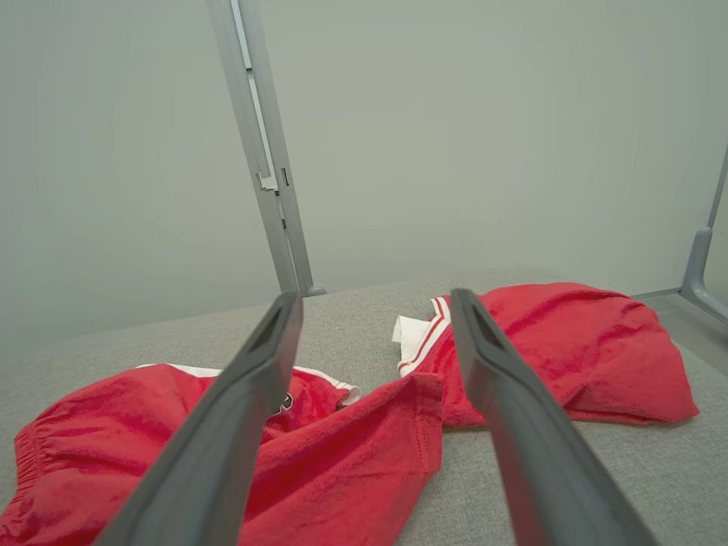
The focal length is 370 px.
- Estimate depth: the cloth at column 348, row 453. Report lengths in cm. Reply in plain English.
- The camera is 22.3 cm from the cloth at column 348, row 453.
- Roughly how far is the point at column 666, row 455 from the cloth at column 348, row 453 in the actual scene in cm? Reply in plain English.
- Just about 21.4 cm.
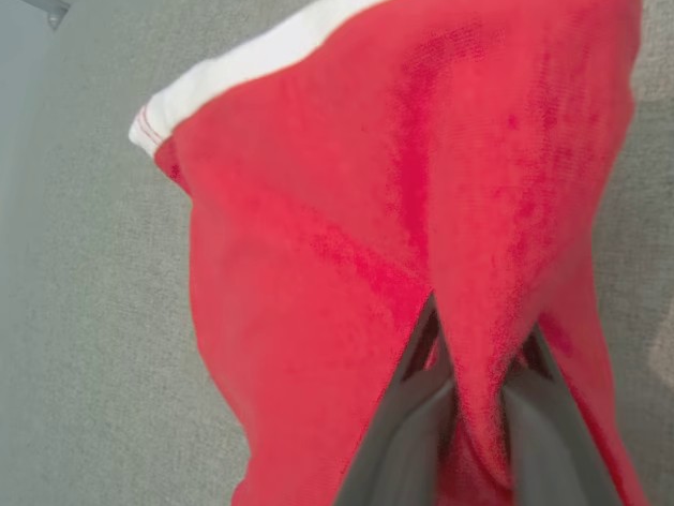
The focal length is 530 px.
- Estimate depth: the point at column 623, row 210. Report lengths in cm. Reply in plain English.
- The camera is 13.2 cm from the point at column 623, row 210.
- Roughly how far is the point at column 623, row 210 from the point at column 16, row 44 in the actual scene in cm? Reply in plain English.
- Just about 103.4 cm.
